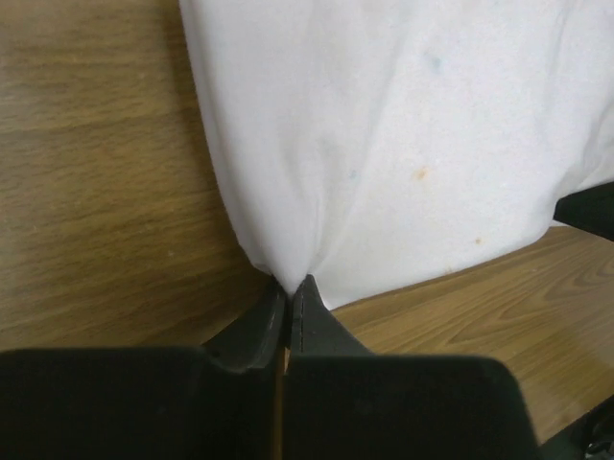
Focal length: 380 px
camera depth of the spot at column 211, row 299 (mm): 142
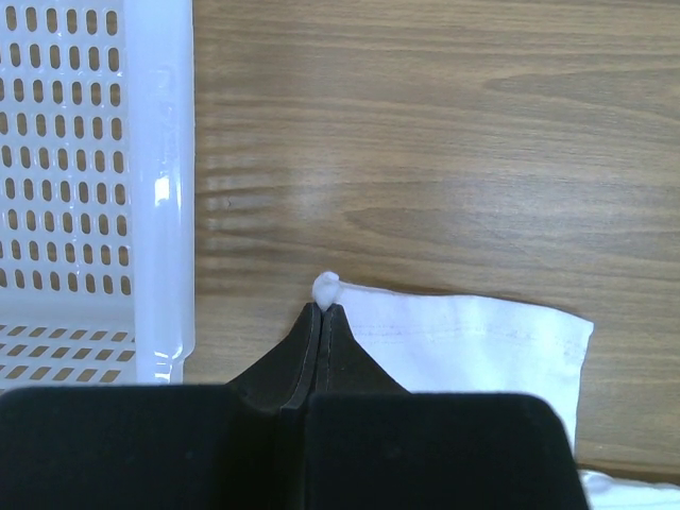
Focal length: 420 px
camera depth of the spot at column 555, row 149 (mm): 203
